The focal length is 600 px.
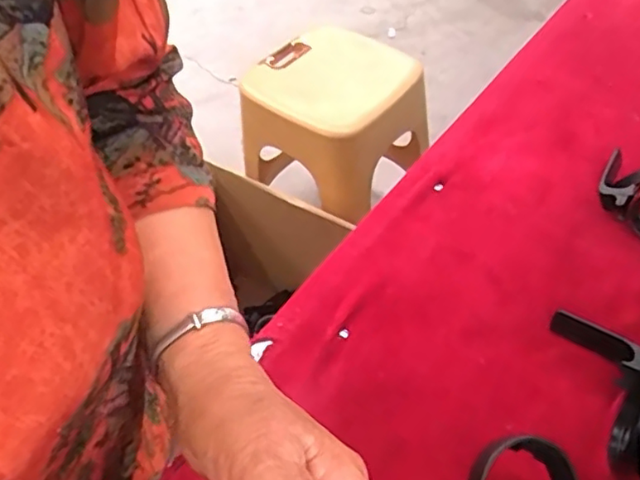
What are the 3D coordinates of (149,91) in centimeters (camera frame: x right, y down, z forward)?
(-8.7, -7.6, 31.4)

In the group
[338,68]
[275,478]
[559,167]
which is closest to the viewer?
[275,478]

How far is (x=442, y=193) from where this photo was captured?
0.579 meters

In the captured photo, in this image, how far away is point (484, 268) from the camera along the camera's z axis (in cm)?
51.2

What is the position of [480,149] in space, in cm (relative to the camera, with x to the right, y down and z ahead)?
(16.5, -9.2, 60.1)

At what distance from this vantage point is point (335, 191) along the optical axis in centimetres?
106.4

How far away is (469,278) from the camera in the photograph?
1.669 ft

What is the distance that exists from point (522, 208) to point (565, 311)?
0.411ft

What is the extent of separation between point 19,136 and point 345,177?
2.944ft

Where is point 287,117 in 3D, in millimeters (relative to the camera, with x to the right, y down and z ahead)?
(-56, -223, 1097)

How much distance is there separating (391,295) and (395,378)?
0.071 m

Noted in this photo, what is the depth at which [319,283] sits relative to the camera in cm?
51.6

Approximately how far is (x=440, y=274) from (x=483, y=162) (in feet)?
0.469

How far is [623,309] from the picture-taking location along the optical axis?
1.536 feet

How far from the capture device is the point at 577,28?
735 millimetres

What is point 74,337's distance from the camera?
0.218 m

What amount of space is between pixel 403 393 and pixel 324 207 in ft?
2.145

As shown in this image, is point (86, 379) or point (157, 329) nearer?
point (86, 379)

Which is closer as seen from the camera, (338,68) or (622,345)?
(622,345)

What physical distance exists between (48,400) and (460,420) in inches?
12.28

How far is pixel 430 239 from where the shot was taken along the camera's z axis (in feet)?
1.775

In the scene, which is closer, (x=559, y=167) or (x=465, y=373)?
(x=465, y=373)

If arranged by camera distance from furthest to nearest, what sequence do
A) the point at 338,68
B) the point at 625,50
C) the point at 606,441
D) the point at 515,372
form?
the point at 338,68, the point at 625,50, the point at 515,372, the point at 606,441
